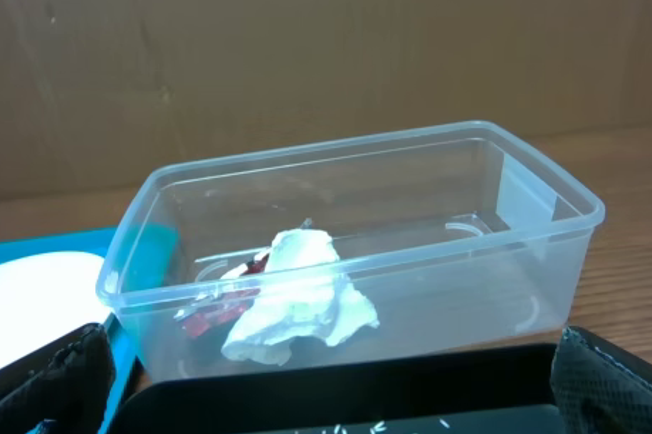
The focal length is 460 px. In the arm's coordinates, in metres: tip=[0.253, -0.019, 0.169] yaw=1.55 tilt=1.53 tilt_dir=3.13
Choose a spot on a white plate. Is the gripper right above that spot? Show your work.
White plate: pixel (16, 305)
Spot straight below the gripper: below the image
Gap right in the image ~ -0.293 m
Gap up in the image ~ 0.232 m
Image right, in the arm's axes = (cos(yaw), sin(yaw)) = (cos(1.55), sin(1.55)) = (0.021, 1.000)
Image up, in the arm's axes = (-sin(yaw), cos(yaw)) = (-1.000, 0.021)
Move = gap right * image right + gap up * image up = -0.293 * (0.021, 1.000) + 0.232 * (-1.000, 0.021) = (-0.238, -0.288) m
Target = tip + move = (0.253, -0.019) + (-0.238, -0.288) = (0.015, -0.307) m
Length of the move = sqrt((-0.238)**2 + (-0.288)**2) = 0.374 m
Lined up (within 0.02 m)? 0.374 >= 0.02, so no
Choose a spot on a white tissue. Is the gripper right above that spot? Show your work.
White tissue: pixel (311, 308)
Spot straight below the gripper: below the image
Gap right in the image ~ -0.026 m
Gap up in the image ~ 0.151 m
Image right, in the arm's axes = (cos(yaw), sin(yaw)) = (cos(1.55), sin(1.55)) = (0.021, 1.000)
Image up, in the arm's axes = (-sin(yaw), cos(yaw)) = (-1.000, 0.021)
Move = gap right * image right + gap up * image up = -0.026 * (0.021, 1.000) + 0.151 * (-1.000, 0.021) = (-0.152, -0.023) m
Target = tip + move = (0.253, -0.019) + (-0.152, -0.023) = (0.101, -0.042) m
Length of the move = sqrt((-0.152)**2 + (-0.023)**2) = 0.154 m
Lined up (within 0.02 m)? 0.154 >= 0.02, so no
